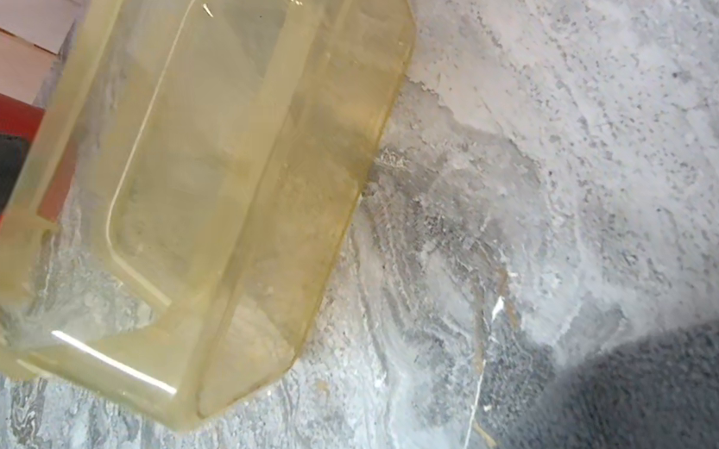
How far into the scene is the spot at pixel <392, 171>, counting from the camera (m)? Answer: Approx. 0.238 meters
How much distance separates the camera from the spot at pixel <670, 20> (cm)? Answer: Approx. 17.9 centimeters
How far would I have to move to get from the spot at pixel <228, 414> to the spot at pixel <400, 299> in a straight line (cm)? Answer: Approx. 10.2 centimeters
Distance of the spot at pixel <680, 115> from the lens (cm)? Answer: Approx. 17.2 centimeters
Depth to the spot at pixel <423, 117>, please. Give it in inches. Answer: Approx. 9.2 inches
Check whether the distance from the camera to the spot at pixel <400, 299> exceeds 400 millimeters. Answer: No
